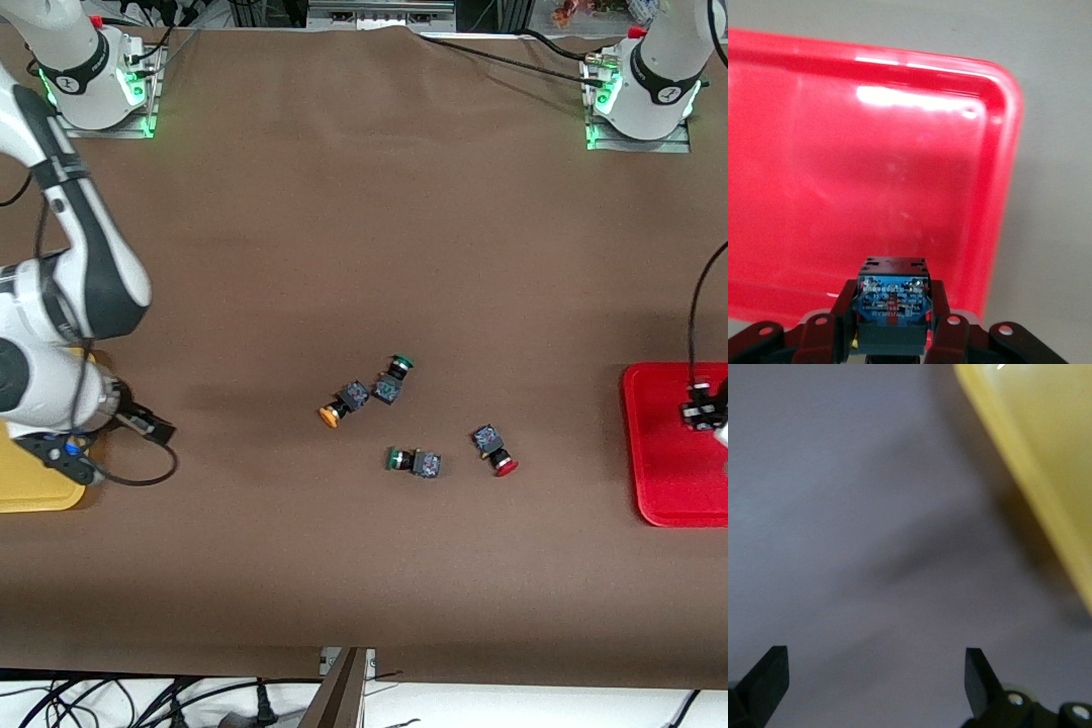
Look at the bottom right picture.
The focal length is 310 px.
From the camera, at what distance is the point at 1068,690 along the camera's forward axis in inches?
11.03

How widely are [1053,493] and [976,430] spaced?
0.08 metres

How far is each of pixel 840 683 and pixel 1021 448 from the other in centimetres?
23.7

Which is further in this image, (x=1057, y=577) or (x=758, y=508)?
(x=1057, y=577)

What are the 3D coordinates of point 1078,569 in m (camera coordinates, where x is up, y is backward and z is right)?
(-0.016, -0.222, 0.121)

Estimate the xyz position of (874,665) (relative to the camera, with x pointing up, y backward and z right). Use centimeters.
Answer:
(-10.4, -26.3, -3.1)

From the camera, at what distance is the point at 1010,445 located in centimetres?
19.6

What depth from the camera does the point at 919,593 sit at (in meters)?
0.25

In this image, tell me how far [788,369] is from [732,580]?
162 millimetres

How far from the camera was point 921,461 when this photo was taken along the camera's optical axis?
0.729 ft

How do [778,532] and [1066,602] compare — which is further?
[1066,602]

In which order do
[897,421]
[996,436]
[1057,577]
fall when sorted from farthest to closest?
[1057,577] → [897,421] → [996,436]

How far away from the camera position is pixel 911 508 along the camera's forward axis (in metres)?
0.23

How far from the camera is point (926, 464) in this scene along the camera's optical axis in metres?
0.22

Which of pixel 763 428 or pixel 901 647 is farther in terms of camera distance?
pixel 901 647

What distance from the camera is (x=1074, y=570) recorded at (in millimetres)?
222

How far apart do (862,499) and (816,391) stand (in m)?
0.08

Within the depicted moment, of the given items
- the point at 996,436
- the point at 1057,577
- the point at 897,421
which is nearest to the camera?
the point at 996,436

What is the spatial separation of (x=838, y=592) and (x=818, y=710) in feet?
0.39

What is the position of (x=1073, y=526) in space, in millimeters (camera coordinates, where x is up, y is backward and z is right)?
(15, -242, 128)

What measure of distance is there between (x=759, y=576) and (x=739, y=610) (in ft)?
0.12

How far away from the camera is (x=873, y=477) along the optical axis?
8.79 inches

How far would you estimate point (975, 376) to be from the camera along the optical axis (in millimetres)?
184
